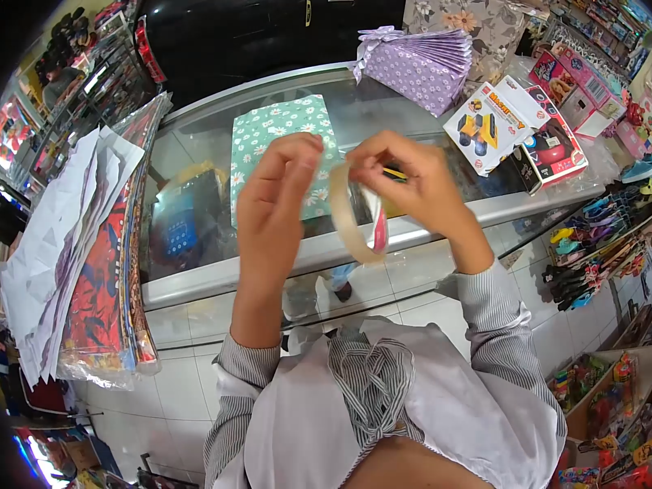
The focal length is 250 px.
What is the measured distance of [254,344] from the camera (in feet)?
0.803

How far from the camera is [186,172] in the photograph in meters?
0.522

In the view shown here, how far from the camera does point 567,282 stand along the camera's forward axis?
0.892m

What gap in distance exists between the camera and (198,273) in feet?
0.877

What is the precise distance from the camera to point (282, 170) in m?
0.166

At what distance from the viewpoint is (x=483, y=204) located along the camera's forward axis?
272mm

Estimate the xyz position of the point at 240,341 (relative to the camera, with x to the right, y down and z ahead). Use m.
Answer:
(-0.093, 0.101, 0.241)

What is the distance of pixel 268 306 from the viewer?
0.705 ft

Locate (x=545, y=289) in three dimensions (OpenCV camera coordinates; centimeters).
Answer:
(147.1, 29.5, 118.7)

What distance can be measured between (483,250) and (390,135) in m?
0.155

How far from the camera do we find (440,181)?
18.4 cm

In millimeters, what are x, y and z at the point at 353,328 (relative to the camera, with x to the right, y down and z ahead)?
(55, 174, 498)

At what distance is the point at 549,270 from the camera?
1003mm
